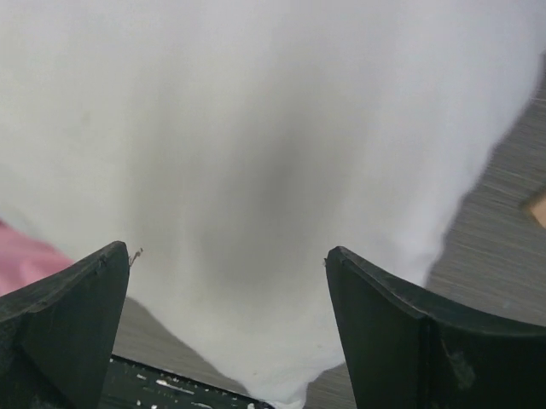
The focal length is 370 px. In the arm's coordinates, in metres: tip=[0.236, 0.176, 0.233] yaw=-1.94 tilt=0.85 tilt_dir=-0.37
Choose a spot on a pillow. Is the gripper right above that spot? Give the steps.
Pillow: at (235, 153)
Going straight down, the gripper lands at: (229, 230)
Error right in the picture ~ 0.004 m
Error up in the picture ~ 0.052 m
Picture right, in the arm's axes = (cos(yaw), sin(yaw)) = (cos(-1.94), sin(-1.94)) = (-0.361, -0.933)
Picture up, in the arm's axes = (-sin(yaw), cos(yaw)) = (0.933, -0.361)
Move = error right * picture right + error up * picture up = 0.004 * (-0.361, -0.933) + 0.052 * (0.933, -0.361) = (0.047, -0.023) m
Goal = tip + move = (0.236, 0.176) + (0.047, -0.023) = (0.283, 0.153) m
Distance to move = sqrt(0.047**2 + (-0.023)**2) = 0.052 m
Lined up (within 0.02 m)? 0.052 >= 0.02, so no
